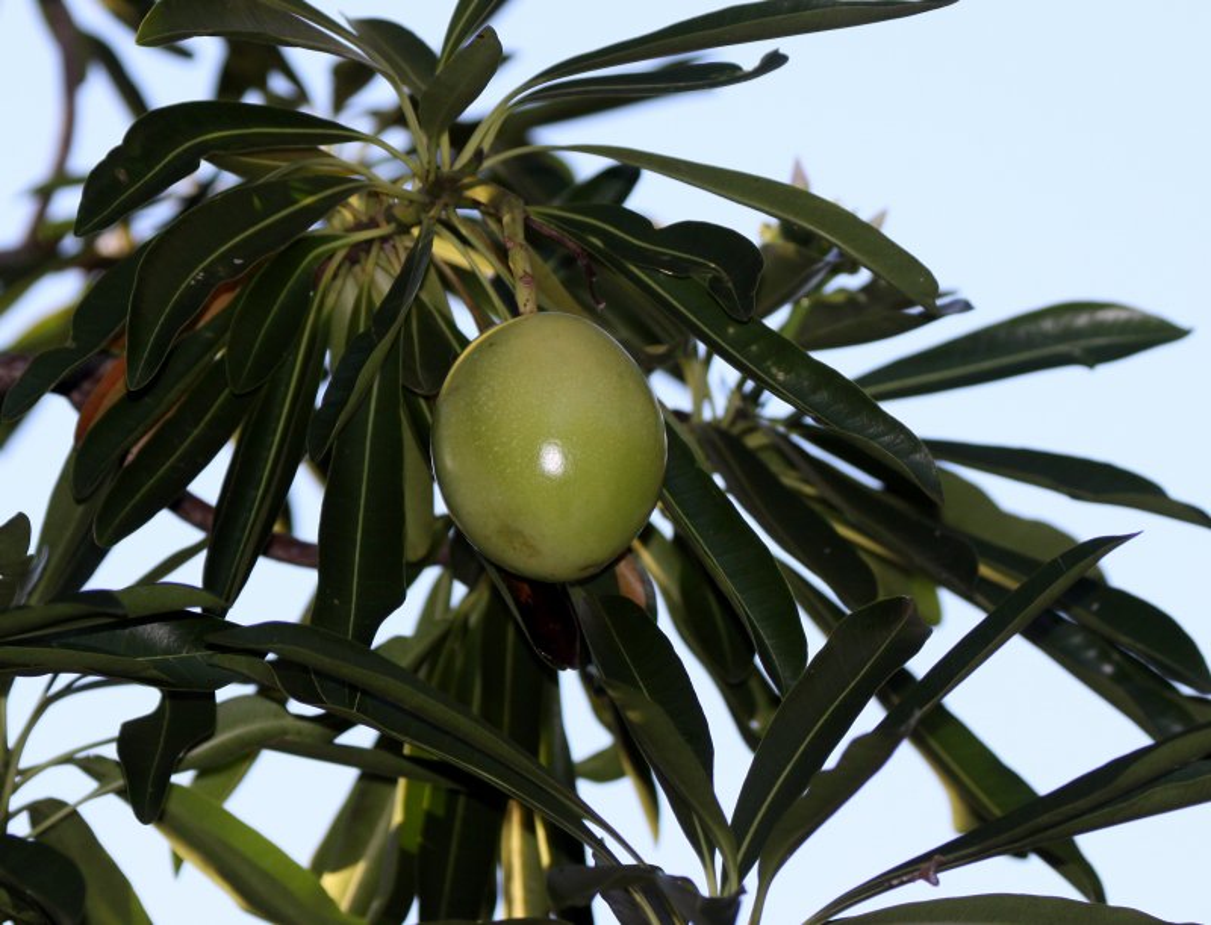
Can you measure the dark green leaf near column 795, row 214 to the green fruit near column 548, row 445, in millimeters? That's roughly 135 millimeters.
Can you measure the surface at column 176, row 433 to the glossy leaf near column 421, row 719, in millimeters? That's roughly 162 millimeters.
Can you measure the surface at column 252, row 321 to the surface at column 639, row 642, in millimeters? That's roughly 189 millimeters.
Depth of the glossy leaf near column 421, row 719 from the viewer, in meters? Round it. Looks like 0.86 meters.
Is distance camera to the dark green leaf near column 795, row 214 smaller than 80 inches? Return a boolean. True
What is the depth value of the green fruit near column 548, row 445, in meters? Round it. About 0.82 meters from the camera.
